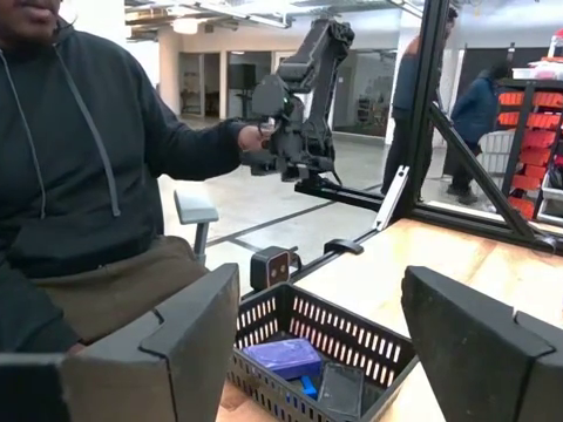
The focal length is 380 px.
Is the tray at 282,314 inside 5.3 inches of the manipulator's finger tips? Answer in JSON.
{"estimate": false}
